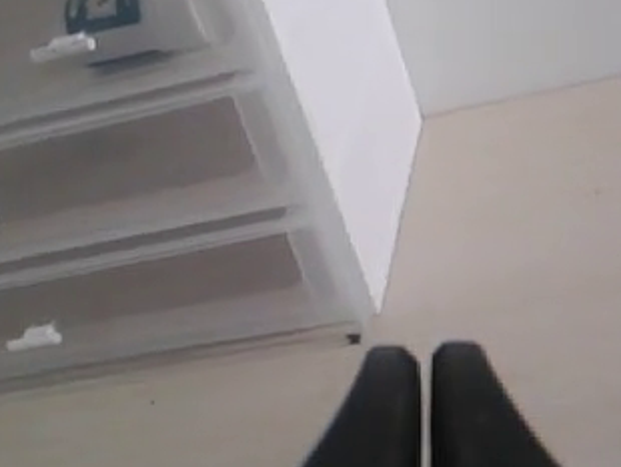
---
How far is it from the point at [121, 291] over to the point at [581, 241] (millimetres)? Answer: 245
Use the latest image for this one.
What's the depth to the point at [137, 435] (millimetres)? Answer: 509
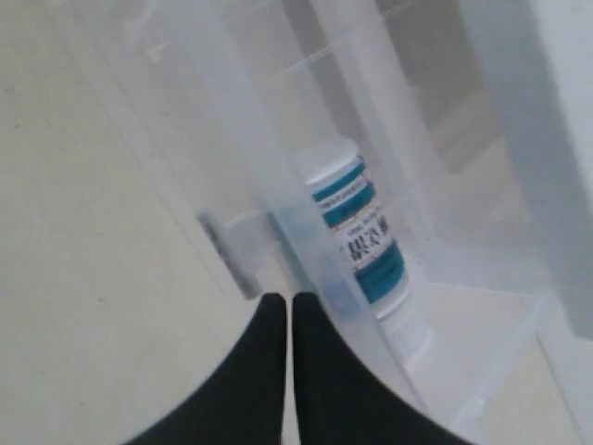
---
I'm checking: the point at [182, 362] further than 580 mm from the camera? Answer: no
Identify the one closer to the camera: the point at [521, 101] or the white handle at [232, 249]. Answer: point at [521, 101]
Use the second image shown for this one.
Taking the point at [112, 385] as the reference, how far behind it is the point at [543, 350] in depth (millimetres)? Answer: 240
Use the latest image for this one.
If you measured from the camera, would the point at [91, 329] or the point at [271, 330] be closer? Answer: point at [271, 330]
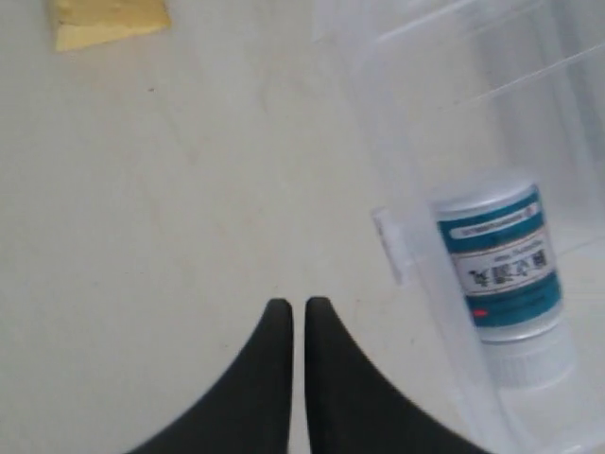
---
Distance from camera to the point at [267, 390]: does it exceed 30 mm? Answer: yes
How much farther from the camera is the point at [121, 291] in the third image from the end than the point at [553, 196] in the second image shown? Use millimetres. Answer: 417
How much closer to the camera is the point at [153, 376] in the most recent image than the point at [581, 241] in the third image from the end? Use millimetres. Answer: 203
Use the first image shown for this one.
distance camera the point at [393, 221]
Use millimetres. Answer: 580
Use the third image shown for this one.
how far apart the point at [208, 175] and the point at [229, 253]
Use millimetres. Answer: 54
